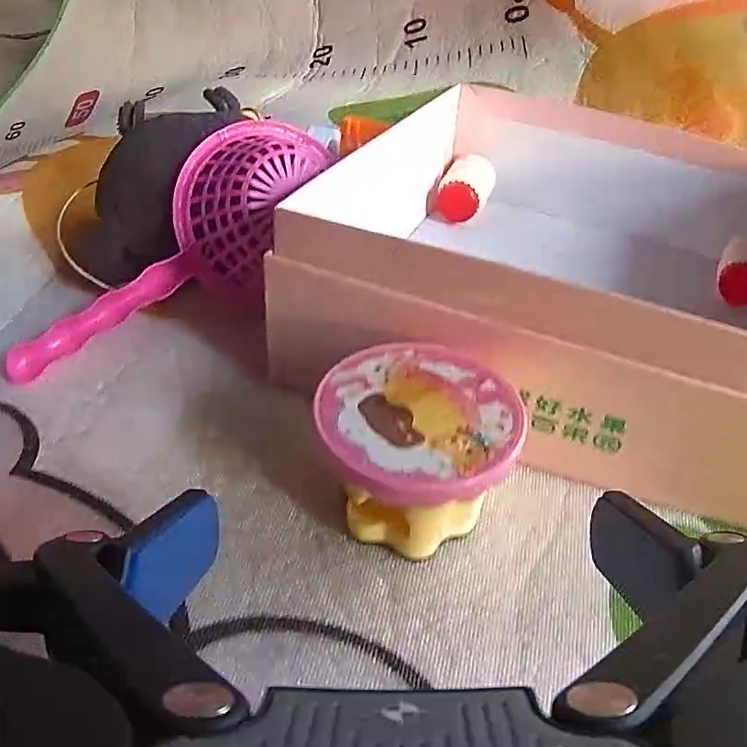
Q: Quick check: width of the pink-lidded pot?
Options: 5.4 cm | 10.8 cm
A: 5.4 cm
Q: Distance of the pink box from the lens?
Options: 65.7 cm | 34.9 cm
A: 34.9 cm
Q: How far from the camera would you say the pink-lidded pot is?
Options: 9.3 cm | 17.1 cm
A: 17.1 cm
Q: Could you work out the distance between the pink-lidded pot located at column 418, row 423 and the pink box located at column 621, row 246?
Options: 22.3 cm | 11.5 cm | 5.9 cm | 3.1 cm
A: 22.3 cm
